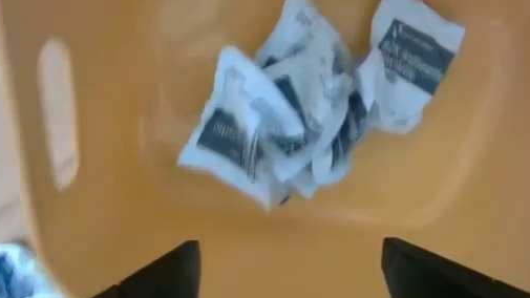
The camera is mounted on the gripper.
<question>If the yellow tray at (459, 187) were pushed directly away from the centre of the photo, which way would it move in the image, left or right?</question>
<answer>right</answer>
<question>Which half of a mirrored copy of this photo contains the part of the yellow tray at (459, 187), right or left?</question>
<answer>left</answer>
